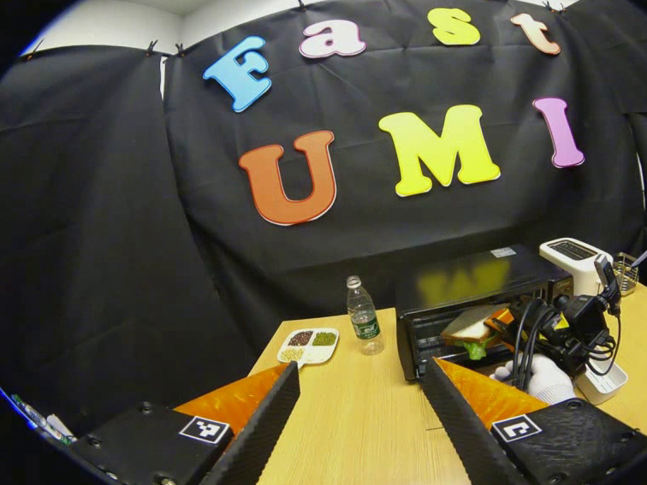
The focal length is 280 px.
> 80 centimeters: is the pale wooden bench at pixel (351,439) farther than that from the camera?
no
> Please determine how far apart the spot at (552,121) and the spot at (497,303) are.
About 76.2 centimeters apart.
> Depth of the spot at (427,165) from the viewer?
72.5 centimeters, roughly.
